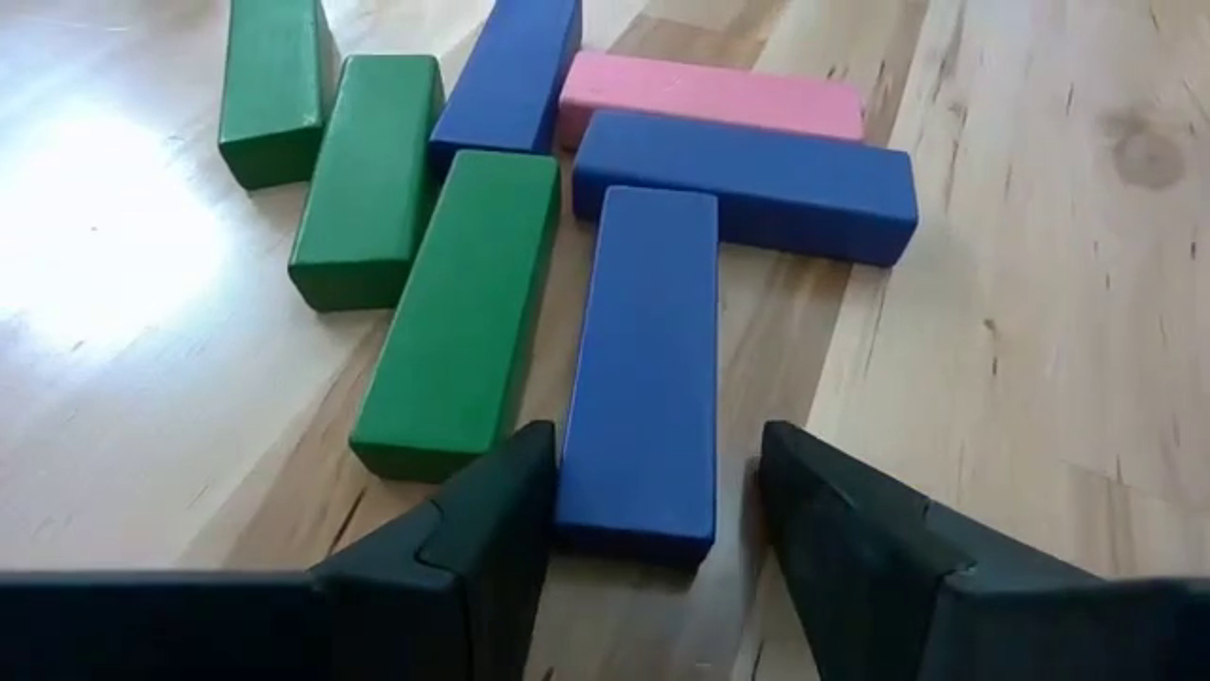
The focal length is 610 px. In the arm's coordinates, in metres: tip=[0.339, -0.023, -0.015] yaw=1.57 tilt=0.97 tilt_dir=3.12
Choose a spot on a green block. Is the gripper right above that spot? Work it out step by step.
Green block: pixel (460, 311)
Going straight down, the gripper lands at: (665, 452)
Offset right in the image ≈ -0.037 m
Offset up in the image ≈ 0.021 m
Image right, in the arm's axes = (cos(yaw), sin(yaw)) = (cos(1.57), sin(1.57)) = (0.001, 1.000)
Image up, in the arm's axes = (-sin(yaw), cos(yaw)) = (-1.000, 0.001)
Move = offset right × image right + offset up × image up = -0.037 × (0.001, 1.000) + 0.021 × (-1.000, 0.001) = (-0.021, -0.037) m
Goal = tip + move = (0.339, -0.023) + (-0.021, -0.037) = (0.318, -0.060) m
Distance to move = √((-0.021)² + (-0.037)²) = 0.043 m
Lined up (within 0.02 m)? 0.043 ≥ 0.02, so no
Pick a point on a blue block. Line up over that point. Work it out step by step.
Blue block: pixel (643, 360)
Going straight down, the gripper lands at: (665, 452)
Offset right in the image ≈ -0.004 m
Offset up in the image ≈ 0.011 m
Image right, in the arm's axes = (cos(yaw), sin(yaw)) = (cos(1.57), sin(1.57)) = (0.001, 1.000)
Image up, in the arm's axes = (-sin(yaw), cos(yaw)) = (-1.000, 0.001)
Move = offset right × image right + offset up × image up = -0.004 × (0.001, 1.000) + 0.011 × (-1.000, 0.001) = (-0.011, -0.004) m
Goal = tip + move = (0.339, -0.023) + (-0.011, -0.004) = (0.328, -0.027) m
Distance to move = √((-0.011)² + (-0.004)²) = 0.012 m
Lined up already (within 0.02 m)? 0.012 < 0.02, so yes
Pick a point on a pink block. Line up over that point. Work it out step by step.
Pink block: pixel (709, 93)
Going straight down, the gripper lands at: (665, 452)
Offset right in the image ≈ 0.015 m
Offset up in the image ≈ 0.090 m
Image right, in the arm's axes = (cos(yaw), sin(yaw)) = (cos(1.57), sin(1.57)) = (0.001, 1.000)
Image up, in the arm's axes = (-sin(yaw), cos(yaw)) = (-1.000, 0.001)
Move = offset right × image right + offset up × image up = 0.015 × (0.001, 1.000) + 0.090 × (-1.000, 0.001) = (-0.090, 0.015) m
Goal = tip + move = (0.339, -0.023) + (-0.090, 0.015) = (0.249, -0.008) m
Distance to move = √((-0.090)² + 0.015²) = 0.091 m
Lined up already (within 0.02 m)? 0.091 ≥ 0.02, so no
